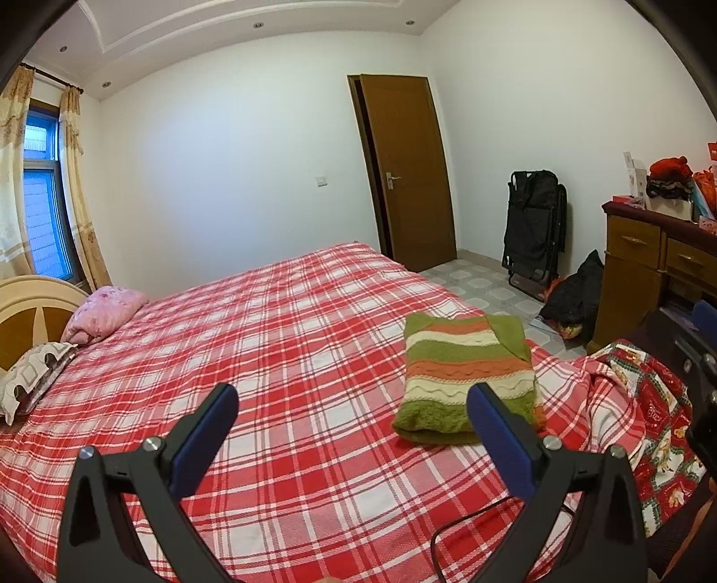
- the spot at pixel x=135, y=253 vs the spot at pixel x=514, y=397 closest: spot at pixel x=514, y=397
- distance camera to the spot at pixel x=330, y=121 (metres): 2.10
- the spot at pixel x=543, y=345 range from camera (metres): 1.27
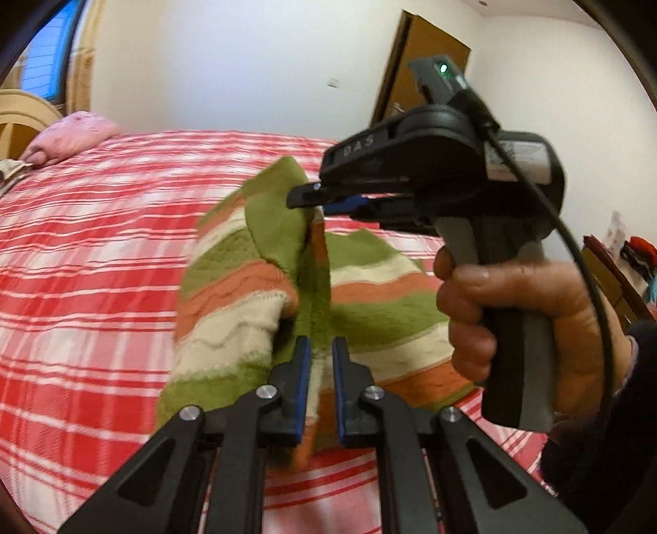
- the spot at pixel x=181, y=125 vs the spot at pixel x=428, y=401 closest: spot at pixel x=428, y=401
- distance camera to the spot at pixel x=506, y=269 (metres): 0.08
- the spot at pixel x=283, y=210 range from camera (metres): 0.19
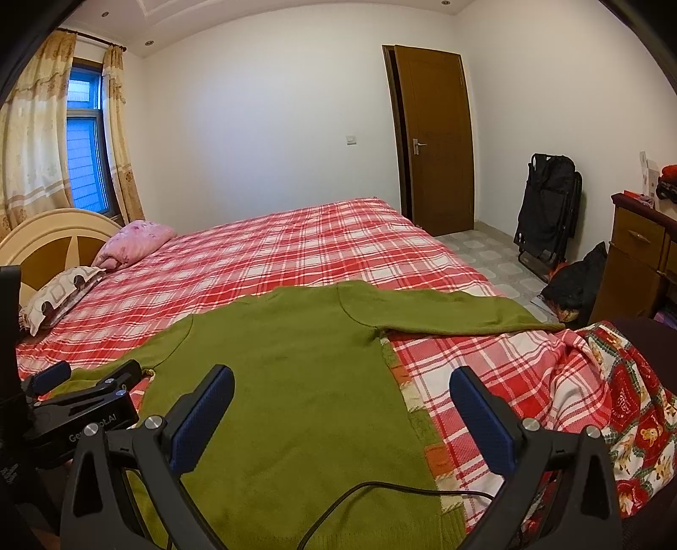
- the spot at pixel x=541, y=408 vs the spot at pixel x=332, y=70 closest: spot at pixel x=541, y=408
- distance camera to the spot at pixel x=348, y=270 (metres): 0.65
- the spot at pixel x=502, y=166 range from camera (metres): 1.98
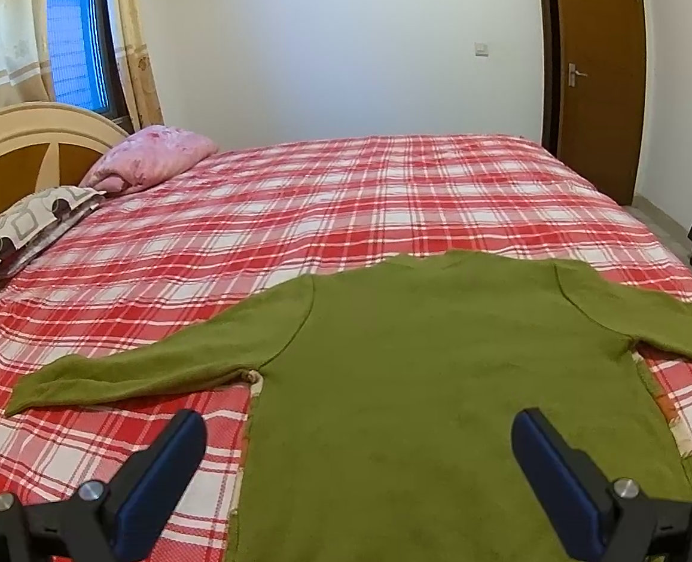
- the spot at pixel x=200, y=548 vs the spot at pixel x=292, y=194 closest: spot at pixel x=200, y=548
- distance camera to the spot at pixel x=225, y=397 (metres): 0.34
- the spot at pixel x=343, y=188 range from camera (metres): 0.87
